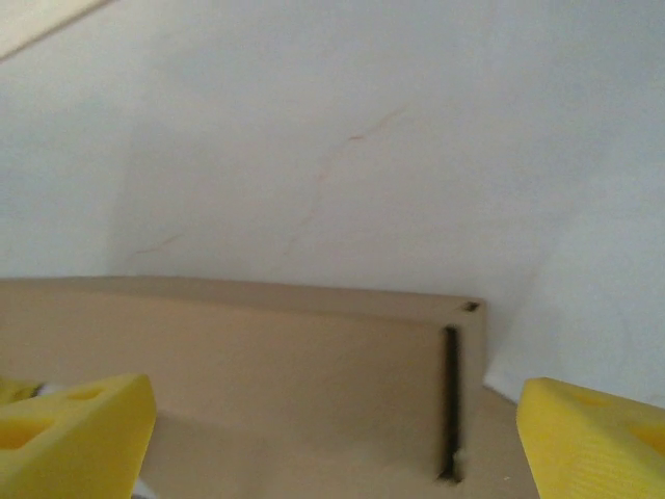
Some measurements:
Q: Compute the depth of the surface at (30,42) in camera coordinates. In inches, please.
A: 20.2 inches
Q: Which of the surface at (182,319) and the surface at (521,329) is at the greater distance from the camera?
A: The surface at (521,329)
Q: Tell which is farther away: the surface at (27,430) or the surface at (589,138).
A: The surface at (589,138)
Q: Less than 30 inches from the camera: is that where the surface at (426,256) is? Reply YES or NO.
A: YES
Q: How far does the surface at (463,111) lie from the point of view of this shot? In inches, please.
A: 11.4 inches
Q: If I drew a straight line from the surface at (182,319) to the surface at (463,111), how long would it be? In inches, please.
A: 9.3 inches
